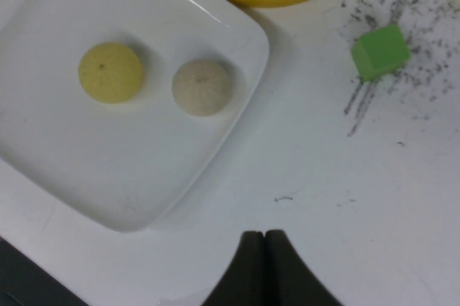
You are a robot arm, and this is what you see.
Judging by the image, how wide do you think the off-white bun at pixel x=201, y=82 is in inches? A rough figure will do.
2
